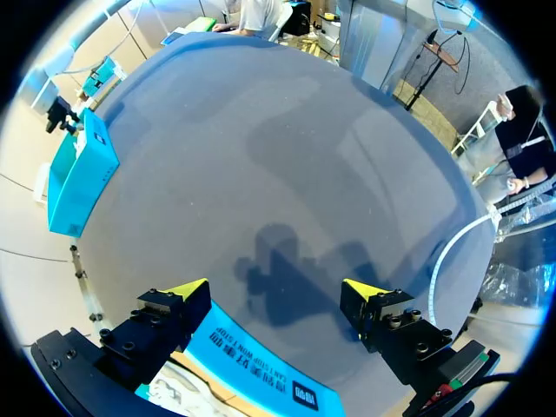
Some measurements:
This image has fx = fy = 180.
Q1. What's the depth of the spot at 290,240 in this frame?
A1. That's 29.9 cm.

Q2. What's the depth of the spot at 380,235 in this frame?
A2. That's 29.1 cm.

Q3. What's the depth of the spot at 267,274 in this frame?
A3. That's 28.9 cm.

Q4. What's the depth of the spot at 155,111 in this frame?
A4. That's 39.5 cm.

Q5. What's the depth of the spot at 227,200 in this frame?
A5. That's 32.0 cm.

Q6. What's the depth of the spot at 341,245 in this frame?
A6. That's 29.2 cm.

